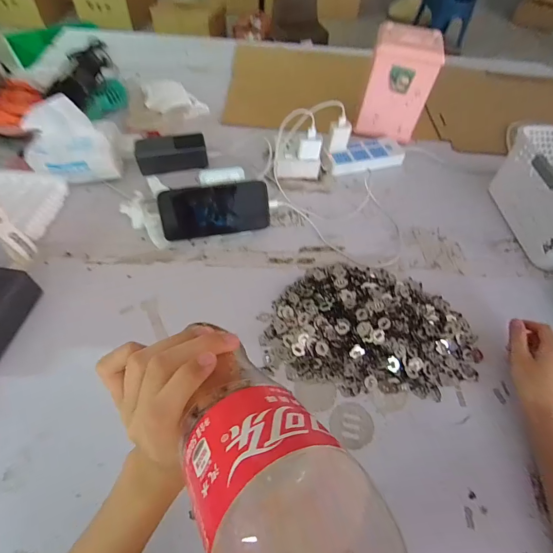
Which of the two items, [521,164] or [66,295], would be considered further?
[521,164]

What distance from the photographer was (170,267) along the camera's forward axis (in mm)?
527

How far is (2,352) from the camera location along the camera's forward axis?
42.2 centimetres

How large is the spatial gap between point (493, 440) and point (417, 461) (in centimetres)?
10.5

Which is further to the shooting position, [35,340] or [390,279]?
[390,279]

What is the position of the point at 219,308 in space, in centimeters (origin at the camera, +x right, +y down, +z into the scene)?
(-8.4, 4.8, 49.2)

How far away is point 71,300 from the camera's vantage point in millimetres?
481

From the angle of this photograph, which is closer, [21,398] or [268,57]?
[21,398]

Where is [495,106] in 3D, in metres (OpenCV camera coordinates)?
(0.667, -0.519, 1.014)

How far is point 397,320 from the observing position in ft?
1.541

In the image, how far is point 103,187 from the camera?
0.615 metres

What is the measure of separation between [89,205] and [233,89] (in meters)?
0.854

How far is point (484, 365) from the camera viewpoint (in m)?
0.459

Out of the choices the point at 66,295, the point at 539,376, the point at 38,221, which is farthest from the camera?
the point at 38,221

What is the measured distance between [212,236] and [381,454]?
403 millimetres

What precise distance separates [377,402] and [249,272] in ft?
0.864

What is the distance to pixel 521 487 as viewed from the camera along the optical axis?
1.258 ft

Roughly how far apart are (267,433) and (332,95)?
4.009 ft

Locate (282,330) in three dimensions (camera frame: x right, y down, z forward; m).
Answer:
(0.009, 0.077, 0.476)

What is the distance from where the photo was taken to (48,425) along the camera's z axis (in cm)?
39.2

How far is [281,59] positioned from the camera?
1123 mm

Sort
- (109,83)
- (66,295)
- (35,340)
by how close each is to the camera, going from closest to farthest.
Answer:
(35,340) → (66,295) → (109,83)
